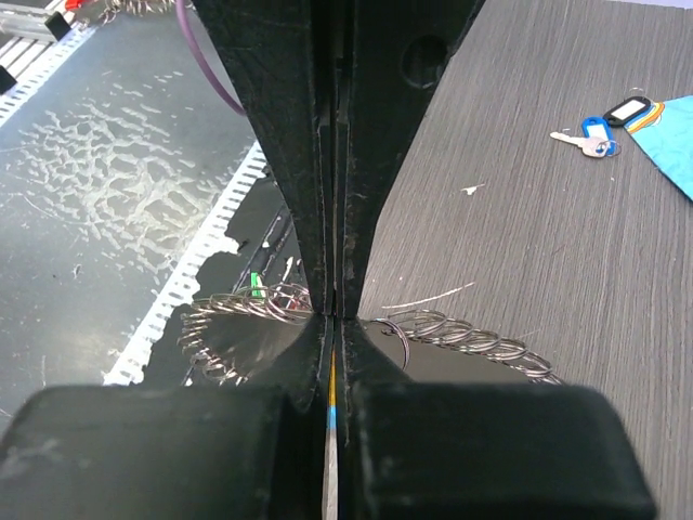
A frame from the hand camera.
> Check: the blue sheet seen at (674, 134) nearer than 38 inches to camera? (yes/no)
yes
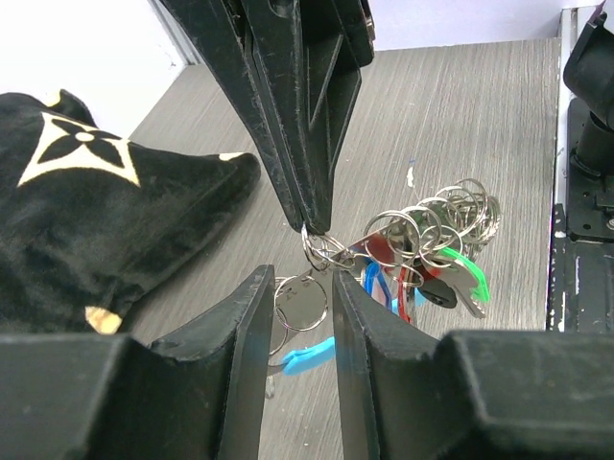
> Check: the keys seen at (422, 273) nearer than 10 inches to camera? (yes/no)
yes
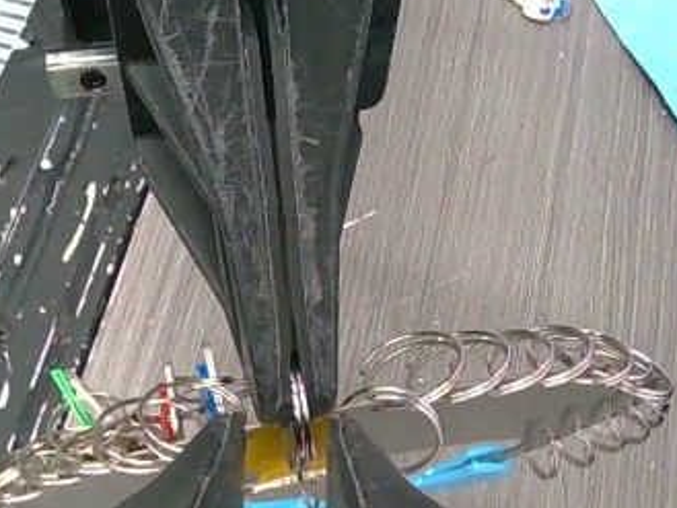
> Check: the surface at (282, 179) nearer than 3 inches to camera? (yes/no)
no
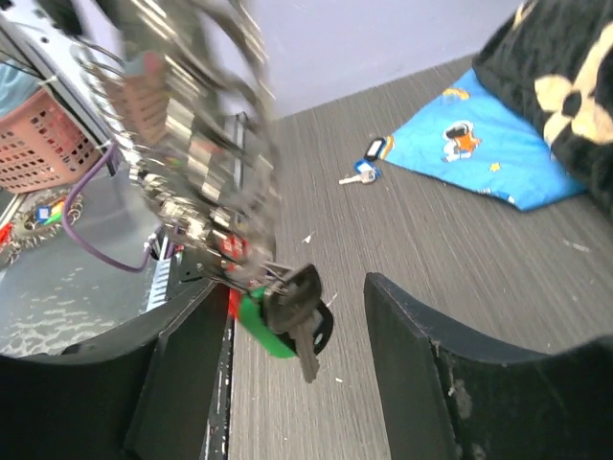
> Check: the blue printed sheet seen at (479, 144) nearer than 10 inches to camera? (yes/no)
no
